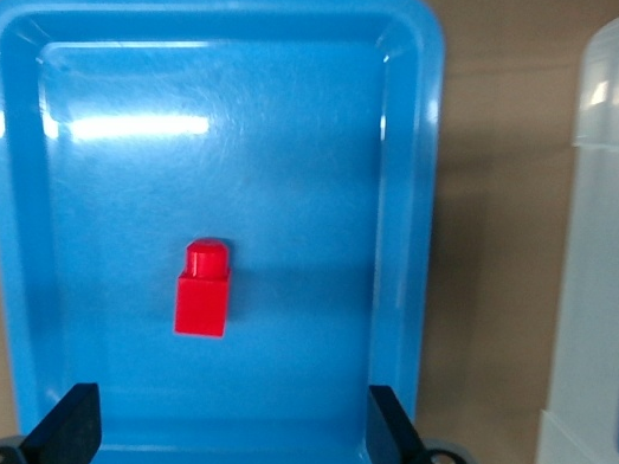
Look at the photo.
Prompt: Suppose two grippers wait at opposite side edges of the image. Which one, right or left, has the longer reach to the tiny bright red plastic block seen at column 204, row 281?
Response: Right.

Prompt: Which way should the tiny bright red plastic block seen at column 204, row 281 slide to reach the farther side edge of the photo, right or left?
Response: Right.

